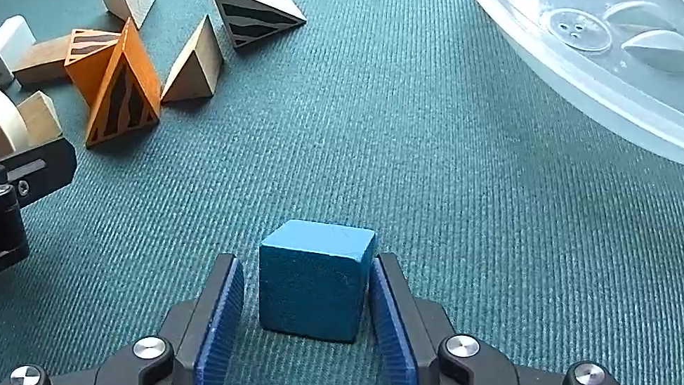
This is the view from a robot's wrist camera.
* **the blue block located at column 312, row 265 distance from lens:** 11.7 centimeters
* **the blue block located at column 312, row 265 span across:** 3.1 centimeters
